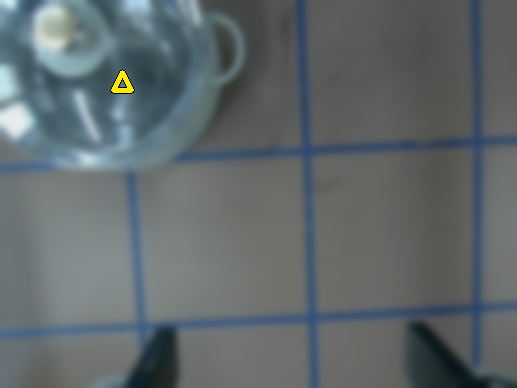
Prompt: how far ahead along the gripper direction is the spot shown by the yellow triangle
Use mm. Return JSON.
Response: {"value_mm": 308}

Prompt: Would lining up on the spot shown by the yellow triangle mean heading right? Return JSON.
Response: {"value": false}

